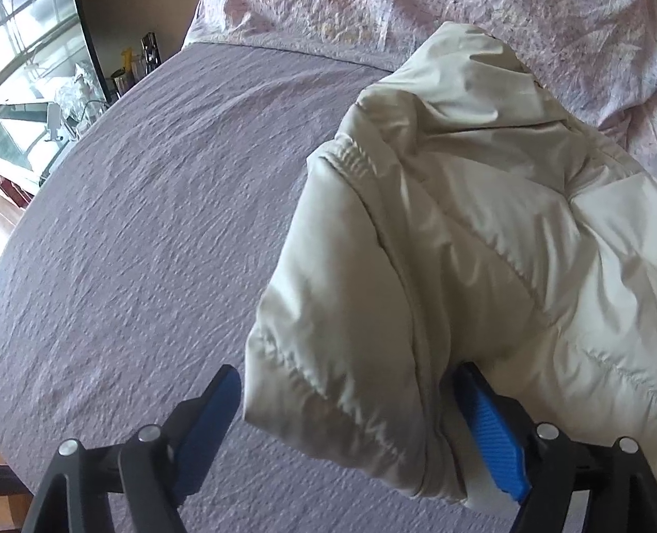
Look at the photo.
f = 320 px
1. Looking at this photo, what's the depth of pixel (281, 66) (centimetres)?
About 27.7 cm.
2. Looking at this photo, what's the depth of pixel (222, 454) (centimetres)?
About 14.6 cm.
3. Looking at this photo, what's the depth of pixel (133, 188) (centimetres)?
About 20.3 cm.
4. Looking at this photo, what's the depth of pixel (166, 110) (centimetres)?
About 24.2 cm.
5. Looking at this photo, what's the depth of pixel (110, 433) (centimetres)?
About 14.0 cm.
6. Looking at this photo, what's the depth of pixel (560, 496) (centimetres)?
About 4.0 cm.
